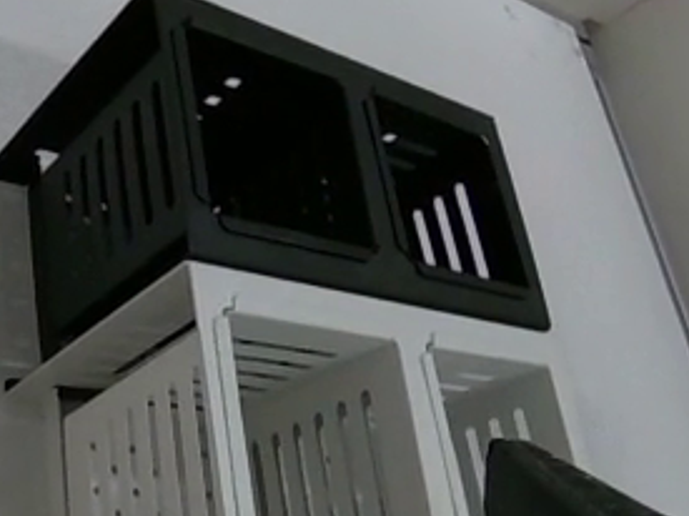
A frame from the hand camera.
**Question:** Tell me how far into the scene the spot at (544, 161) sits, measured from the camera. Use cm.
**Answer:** 79.0 cm

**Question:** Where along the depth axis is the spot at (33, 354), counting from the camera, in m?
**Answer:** 0.391 m

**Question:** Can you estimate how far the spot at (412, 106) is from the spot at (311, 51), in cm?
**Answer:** 5.5 cm

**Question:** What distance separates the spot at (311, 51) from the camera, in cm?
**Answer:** 38.8 cm

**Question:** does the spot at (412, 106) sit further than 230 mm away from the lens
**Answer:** yes

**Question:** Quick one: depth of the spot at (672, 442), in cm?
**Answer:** 73.7 cm

